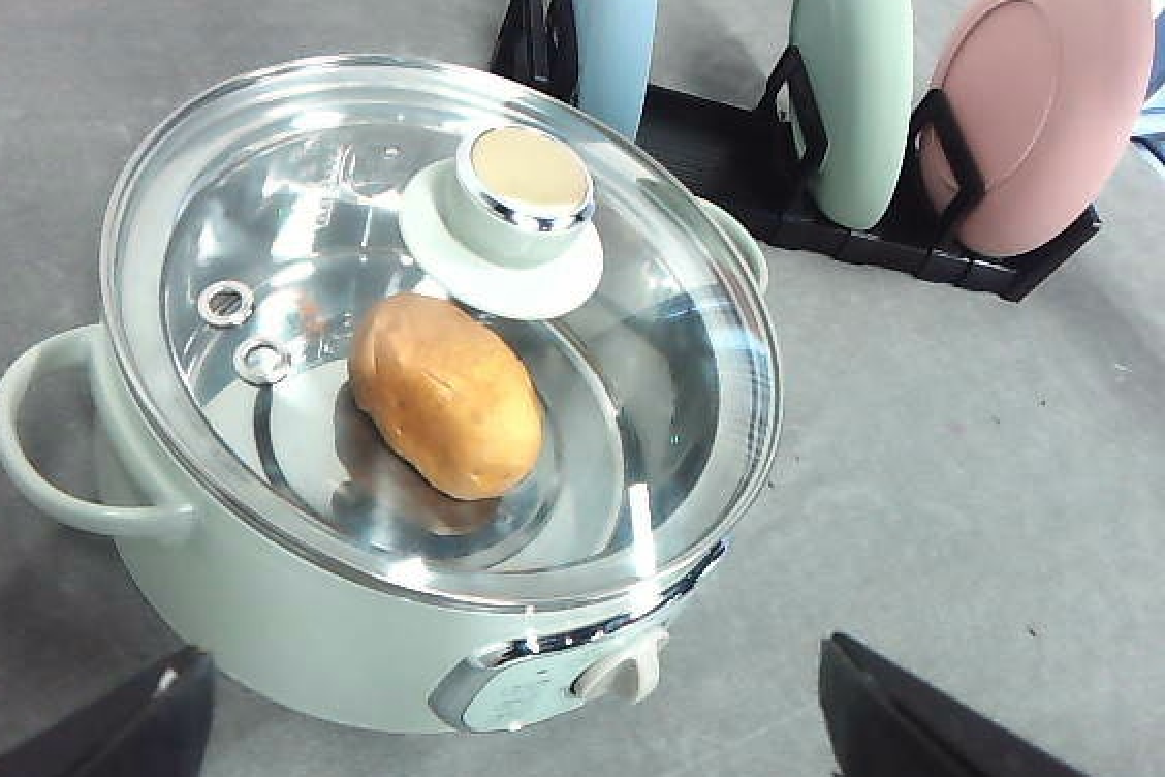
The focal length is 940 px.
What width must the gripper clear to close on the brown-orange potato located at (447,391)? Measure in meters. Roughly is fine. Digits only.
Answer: 0.06
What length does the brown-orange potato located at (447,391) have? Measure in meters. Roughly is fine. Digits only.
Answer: 0.09
